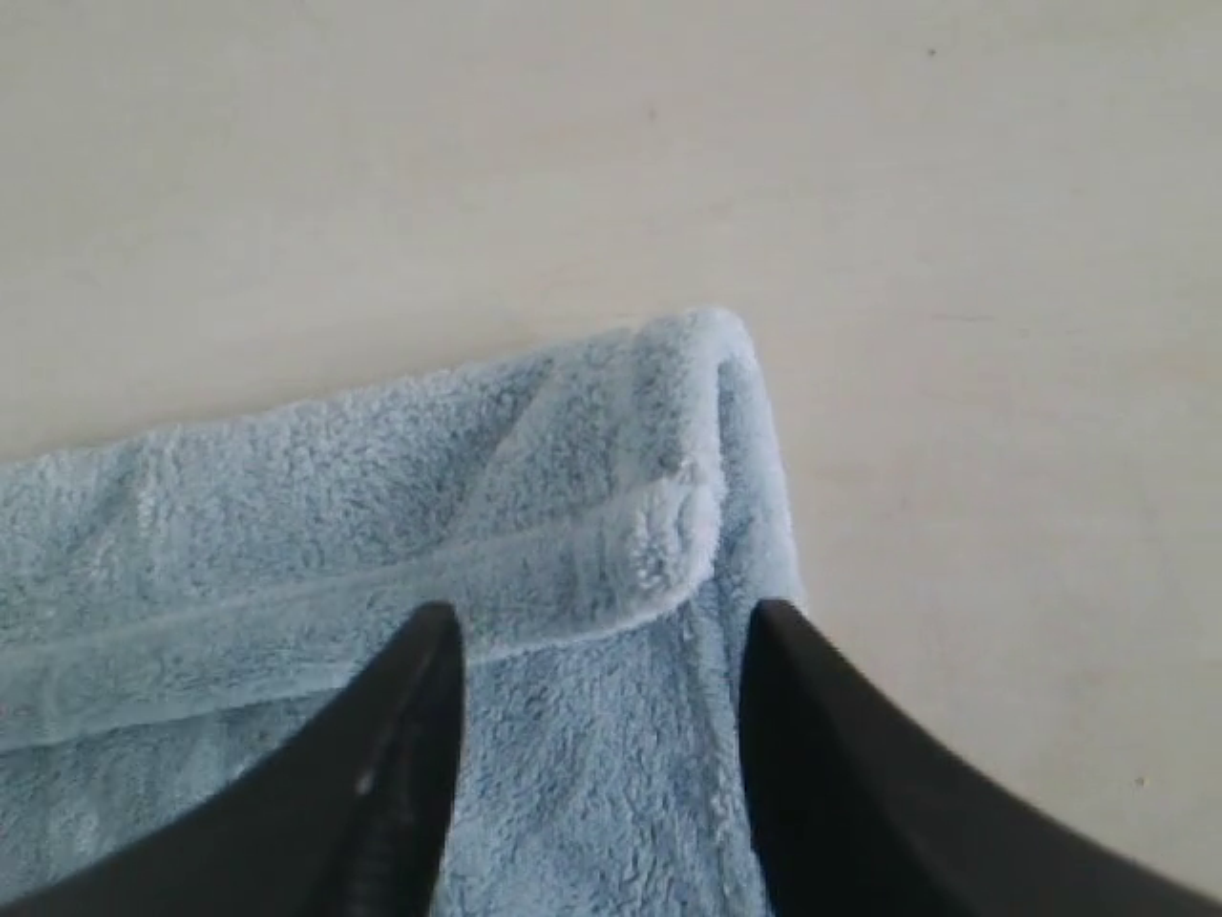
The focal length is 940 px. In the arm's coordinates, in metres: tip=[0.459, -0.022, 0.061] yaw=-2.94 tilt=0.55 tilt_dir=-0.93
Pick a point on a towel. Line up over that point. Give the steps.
Towel: at (205, 574)
Going straight down, the gripper lands at: (682, 629)
Offset right in the image ≈ -0.099 m
Offset up in the image ≈ 0.008 m
Image right, in the arm's axes = (cos(yaw), sin(yaw)) = (cos(-2.94), sin(-2.94)) = (-0.980, -0.200)
Image up, in the arm's axes = (-sin(yaw), cos(yaw)) = (0.200, -0.980)
Move = offset right × image right + offset up × image up = -0.099 × (-0.980, -0.200) + 0.008 × (0.200, -0.980) = (0.099, 0.012) m
Goal = tip + move = (0.459, -0.022) + (0.099, 0.012) = (0.558, -0.010) m
Distance to move = √(0.099² + 0.012²) = 0.100 m
Lined up before moving (within 0.02 m)? 0.100 ≥ 0.02, so no
